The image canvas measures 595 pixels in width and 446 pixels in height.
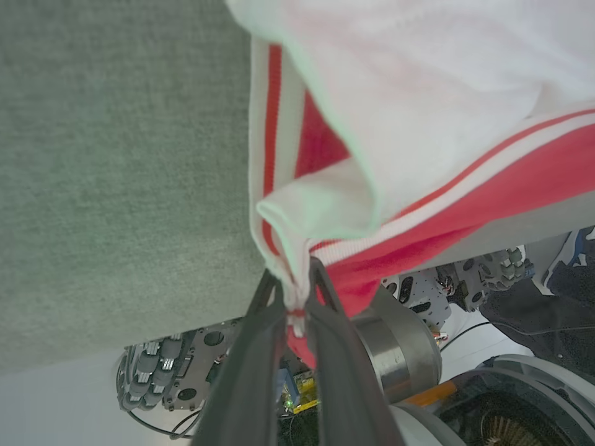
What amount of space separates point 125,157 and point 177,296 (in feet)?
0.206

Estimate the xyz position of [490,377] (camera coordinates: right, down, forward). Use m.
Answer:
(0.211, 0.169, 0.329)

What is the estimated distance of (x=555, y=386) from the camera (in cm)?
28.0

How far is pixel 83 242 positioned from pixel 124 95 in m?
0.051

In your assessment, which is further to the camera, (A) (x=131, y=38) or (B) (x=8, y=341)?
(B) (x=8, y=341)

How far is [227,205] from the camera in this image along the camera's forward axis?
0.105m

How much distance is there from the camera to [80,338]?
126 millimetres

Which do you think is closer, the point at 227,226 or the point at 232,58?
the point at 232,58

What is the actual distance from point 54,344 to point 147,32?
127mm

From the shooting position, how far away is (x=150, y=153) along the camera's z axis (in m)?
0.087

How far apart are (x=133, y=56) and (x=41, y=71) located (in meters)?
0.022

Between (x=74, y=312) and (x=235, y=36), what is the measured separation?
0.115m

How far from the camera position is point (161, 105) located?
0.266 ft

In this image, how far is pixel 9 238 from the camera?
0.091 m

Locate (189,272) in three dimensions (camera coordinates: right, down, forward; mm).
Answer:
(-41, 19, 119)

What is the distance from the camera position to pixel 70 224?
0.093 meters

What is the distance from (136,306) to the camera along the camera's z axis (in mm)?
123

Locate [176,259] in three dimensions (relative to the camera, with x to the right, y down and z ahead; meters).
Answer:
(-0.045, 0.013, 0.113)

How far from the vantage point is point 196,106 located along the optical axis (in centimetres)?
8.4

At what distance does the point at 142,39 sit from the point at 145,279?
0.266ft

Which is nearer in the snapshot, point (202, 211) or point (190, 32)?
point (190, 32)
